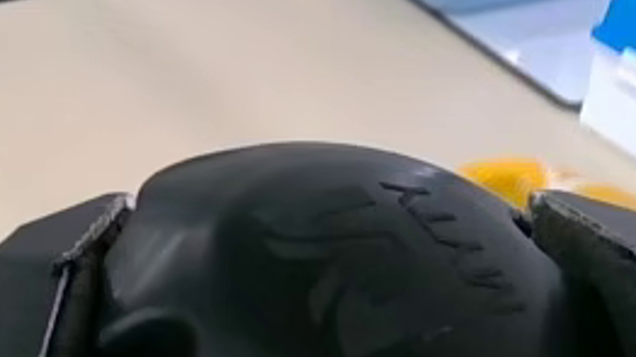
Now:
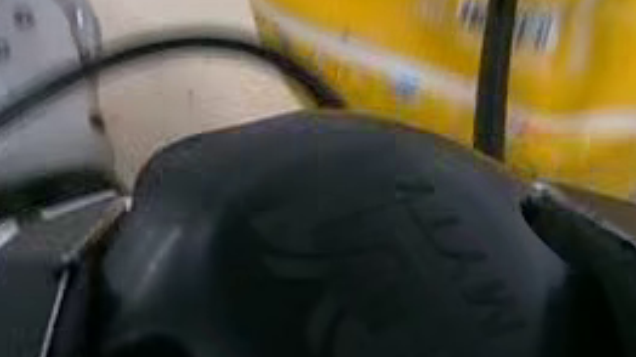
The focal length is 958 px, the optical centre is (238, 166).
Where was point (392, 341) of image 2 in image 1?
on the gripper
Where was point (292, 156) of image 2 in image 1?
on the gripper
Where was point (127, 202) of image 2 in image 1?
on the gripper
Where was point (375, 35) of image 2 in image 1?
out of view
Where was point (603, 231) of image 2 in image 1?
on the gripper
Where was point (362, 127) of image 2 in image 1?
on the gripper
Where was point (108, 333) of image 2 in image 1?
on the gripper
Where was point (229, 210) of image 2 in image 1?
on the gripper
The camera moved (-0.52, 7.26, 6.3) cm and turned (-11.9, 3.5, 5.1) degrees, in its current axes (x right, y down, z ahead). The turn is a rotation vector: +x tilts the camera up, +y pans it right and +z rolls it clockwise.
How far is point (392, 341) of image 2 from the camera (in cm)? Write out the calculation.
In image 1: it moves with the camera, so can't triangulate
Depth by eye ≈ 7.0 cm
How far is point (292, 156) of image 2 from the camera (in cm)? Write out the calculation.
In image 1: it moves with the camera, so can't triangulate
Depth by eye ≈ 8.1 cm
